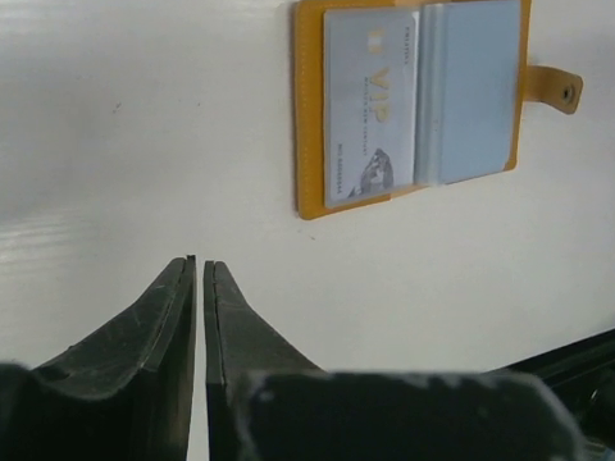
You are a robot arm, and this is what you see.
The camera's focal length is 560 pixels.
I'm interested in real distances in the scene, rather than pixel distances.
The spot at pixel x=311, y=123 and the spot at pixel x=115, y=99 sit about 9.3 cm from each other.
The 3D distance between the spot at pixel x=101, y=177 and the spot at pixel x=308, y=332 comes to 14.5 cm.
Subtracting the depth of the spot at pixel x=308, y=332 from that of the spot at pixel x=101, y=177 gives -9.0 cm.
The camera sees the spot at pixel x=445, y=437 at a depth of 3.3 cm.
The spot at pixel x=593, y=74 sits 38.9 cm from the camera.
